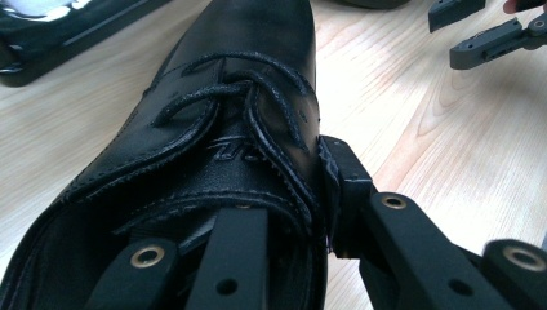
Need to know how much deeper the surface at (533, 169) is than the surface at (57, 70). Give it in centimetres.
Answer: 6.2
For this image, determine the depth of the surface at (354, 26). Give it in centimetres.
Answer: 26.6
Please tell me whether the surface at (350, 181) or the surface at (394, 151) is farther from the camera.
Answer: surface at (394, 151)
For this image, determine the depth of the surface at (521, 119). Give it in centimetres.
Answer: 26.9
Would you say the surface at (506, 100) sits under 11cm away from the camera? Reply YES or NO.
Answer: NO
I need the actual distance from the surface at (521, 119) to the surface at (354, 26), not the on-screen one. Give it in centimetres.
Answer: 18.6
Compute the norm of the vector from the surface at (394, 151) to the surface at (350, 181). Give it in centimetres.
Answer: 16.6
